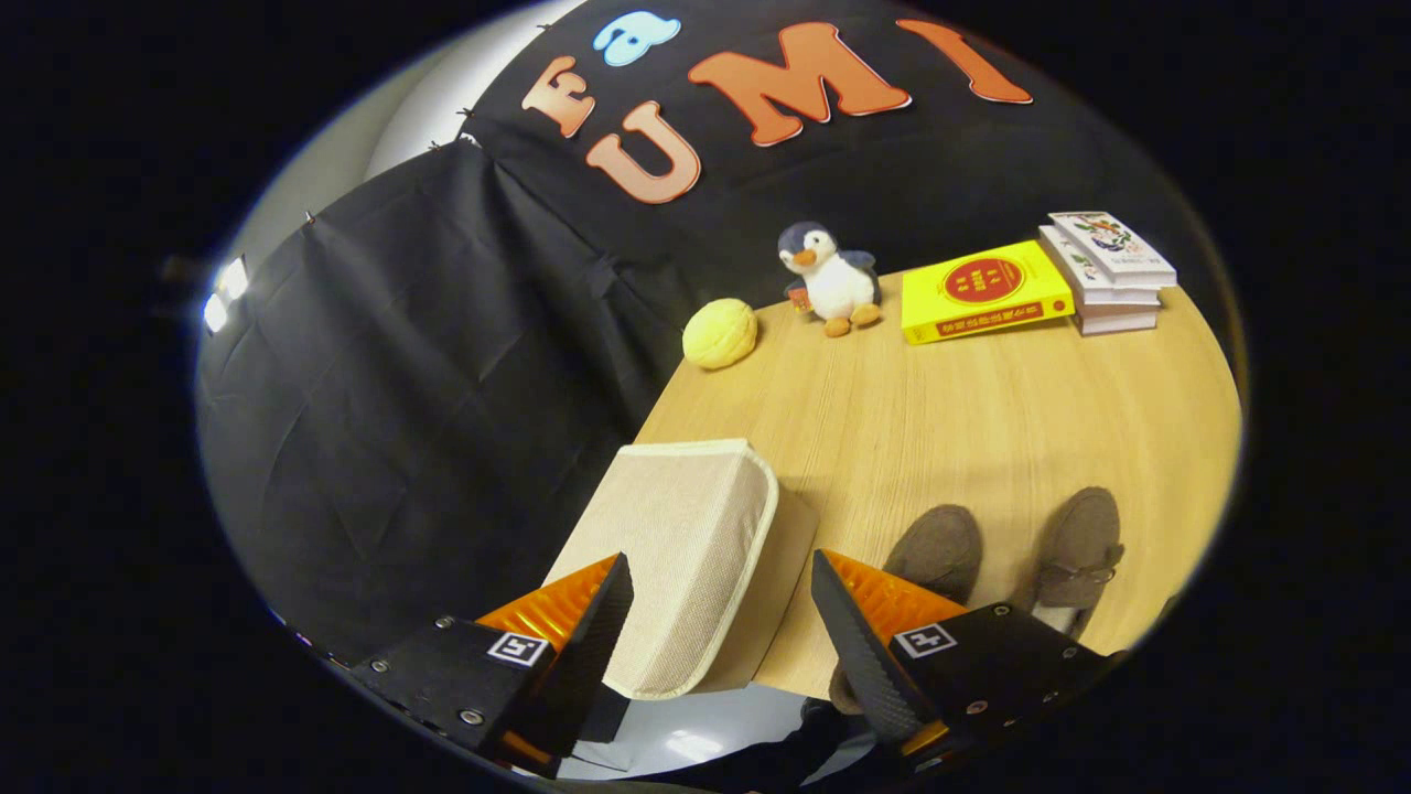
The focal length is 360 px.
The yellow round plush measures 171mm across.
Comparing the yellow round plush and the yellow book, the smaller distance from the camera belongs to the yellow book.
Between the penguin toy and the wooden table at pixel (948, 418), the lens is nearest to the wooden table.
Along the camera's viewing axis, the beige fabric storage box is 257mm out.
